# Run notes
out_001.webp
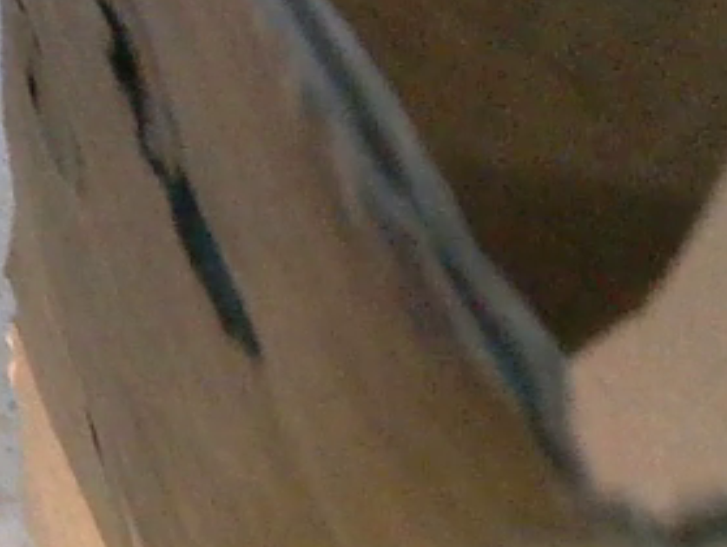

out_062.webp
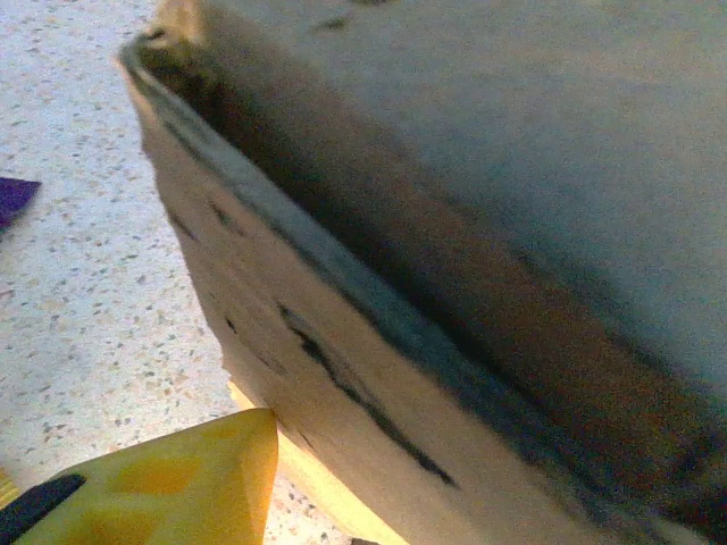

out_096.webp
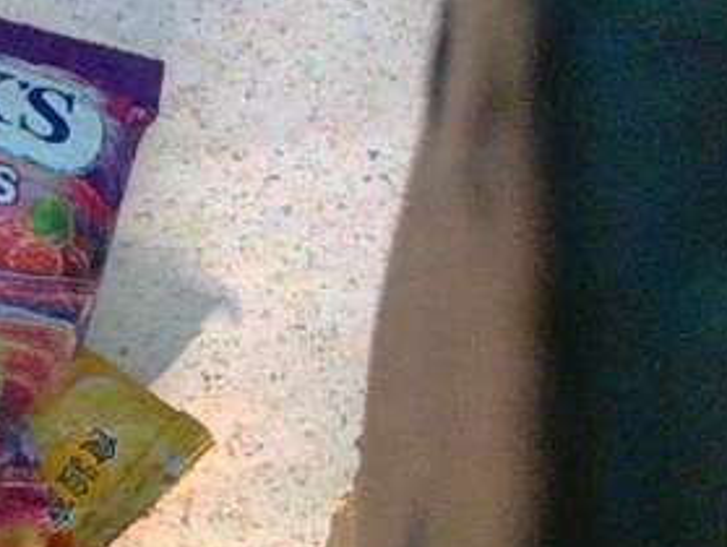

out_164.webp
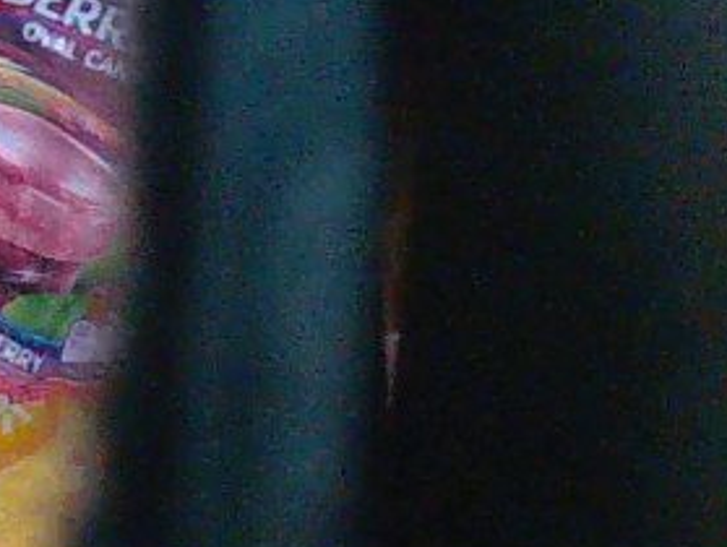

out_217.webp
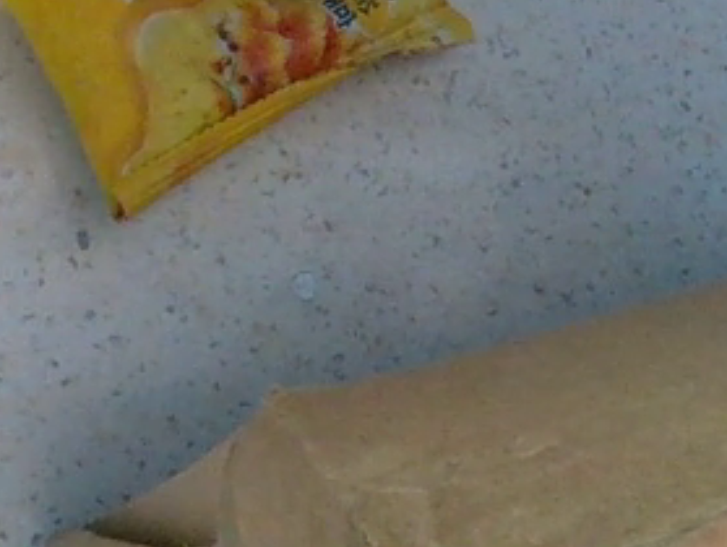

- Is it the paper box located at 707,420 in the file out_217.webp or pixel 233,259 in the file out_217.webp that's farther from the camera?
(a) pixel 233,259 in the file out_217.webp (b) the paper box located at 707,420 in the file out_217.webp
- a
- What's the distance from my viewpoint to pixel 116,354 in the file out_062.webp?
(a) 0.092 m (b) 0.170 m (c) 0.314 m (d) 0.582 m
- b
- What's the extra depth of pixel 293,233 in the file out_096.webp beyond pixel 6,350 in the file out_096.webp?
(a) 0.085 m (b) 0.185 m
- a
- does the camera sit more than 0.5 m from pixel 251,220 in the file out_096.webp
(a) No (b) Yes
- a
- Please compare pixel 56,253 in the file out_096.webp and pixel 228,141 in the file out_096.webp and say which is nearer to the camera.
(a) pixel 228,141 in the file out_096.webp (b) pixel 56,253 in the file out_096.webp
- b
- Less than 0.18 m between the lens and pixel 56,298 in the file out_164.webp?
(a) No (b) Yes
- a
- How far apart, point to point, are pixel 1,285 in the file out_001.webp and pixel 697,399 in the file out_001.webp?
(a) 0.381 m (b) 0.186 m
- b
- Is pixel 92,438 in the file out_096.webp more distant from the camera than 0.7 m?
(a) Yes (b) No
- b
